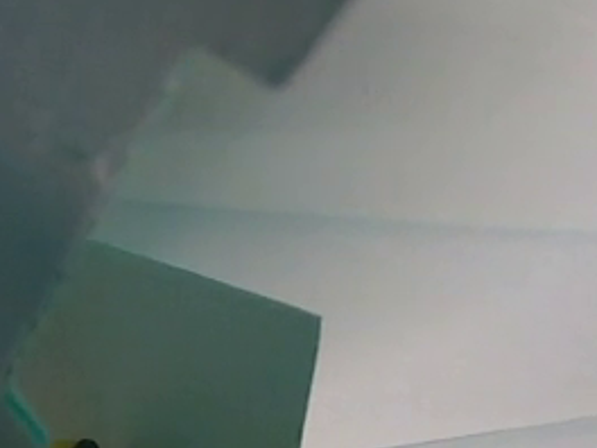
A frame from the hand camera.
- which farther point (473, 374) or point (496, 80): point (473, 374)
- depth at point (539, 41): 13.9 cm
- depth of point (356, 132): 13.9 cm
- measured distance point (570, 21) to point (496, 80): 1.5 cm
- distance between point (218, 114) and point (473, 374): 7.6 cm
